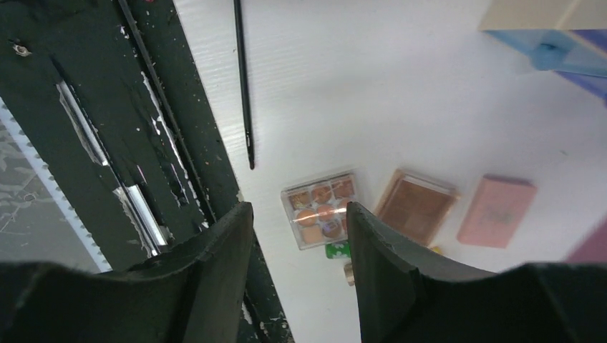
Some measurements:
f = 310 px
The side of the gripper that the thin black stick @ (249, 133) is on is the left.
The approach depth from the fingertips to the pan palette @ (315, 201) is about 0.081 meters.
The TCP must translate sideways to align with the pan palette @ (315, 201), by 0.014 meters to the right.
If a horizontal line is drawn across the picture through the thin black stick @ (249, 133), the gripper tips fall below it.
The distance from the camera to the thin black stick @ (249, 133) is 0.267 meters.
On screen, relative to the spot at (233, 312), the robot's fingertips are higher.
